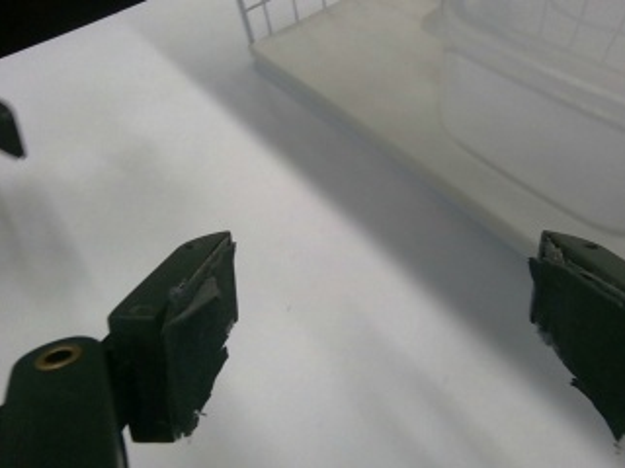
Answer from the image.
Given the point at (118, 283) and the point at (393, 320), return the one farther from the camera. point at (118, 283)
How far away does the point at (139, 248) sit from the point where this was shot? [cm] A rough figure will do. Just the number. 23
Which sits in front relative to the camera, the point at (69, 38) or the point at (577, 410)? point at (577, 410)
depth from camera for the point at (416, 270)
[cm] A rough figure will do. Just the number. 19
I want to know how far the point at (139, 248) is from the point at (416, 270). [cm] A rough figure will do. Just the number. 14
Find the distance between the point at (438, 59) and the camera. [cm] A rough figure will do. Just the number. 26
